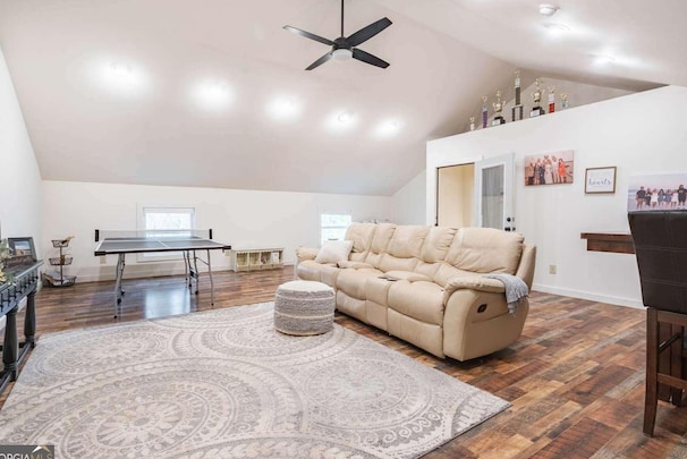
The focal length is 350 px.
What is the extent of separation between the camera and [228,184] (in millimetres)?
6635

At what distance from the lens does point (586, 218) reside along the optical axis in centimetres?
449

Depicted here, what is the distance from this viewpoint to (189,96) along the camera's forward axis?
472cm

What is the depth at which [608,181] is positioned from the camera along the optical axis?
4.28 m

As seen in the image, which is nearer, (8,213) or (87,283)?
(8,213)

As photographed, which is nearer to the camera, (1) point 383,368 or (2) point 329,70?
(1) point 383,368

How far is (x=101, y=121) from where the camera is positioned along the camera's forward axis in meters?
4.72

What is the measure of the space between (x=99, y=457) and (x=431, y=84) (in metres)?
5.87

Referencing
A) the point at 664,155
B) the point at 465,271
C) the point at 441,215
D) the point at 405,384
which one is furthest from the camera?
the point at 441,215

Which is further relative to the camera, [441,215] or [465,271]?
[441,215]

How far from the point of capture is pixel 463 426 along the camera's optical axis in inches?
72.5

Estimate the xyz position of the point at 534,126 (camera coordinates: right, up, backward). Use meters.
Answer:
(2.71, 1.46, -5.00)

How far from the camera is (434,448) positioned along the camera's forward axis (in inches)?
65.9

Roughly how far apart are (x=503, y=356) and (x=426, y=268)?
1.11 m

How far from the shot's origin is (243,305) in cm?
422

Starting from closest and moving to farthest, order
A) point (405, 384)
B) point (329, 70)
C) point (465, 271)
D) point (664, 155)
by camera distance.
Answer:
point (405, 384), point (465, 271), point (664, 155), point (329, 70)

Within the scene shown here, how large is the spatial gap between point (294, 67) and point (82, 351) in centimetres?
392

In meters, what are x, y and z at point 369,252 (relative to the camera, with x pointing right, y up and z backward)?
(0.32, -0.28, -4.42)

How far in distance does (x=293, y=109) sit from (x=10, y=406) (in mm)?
4585

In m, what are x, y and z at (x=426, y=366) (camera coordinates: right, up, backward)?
(0.61, -1.01, -2.59)

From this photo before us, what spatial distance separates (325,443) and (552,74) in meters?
6.01

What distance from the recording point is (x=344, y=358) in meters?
2.71

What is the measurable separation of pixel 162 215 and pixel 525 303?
5.79m
